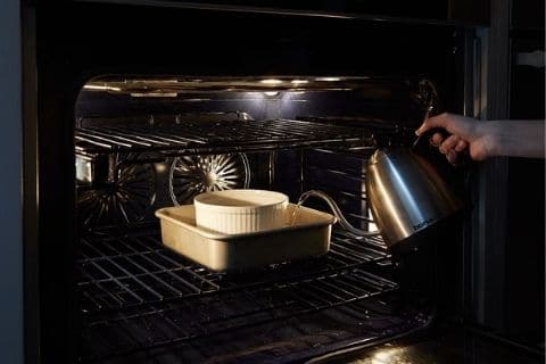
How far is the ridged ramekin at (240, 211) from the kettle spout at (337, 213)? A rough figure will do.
0.3 m.

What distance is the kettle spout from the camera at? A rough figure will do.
2.2 m.

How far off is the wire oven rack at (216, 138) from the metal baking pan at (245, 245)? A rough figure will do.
0.2 m.

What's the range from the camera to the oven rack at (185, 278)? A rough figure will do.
2.1 m.

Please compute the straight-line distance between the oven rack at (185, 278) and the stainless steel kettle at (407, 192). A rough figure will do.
0.5 m.

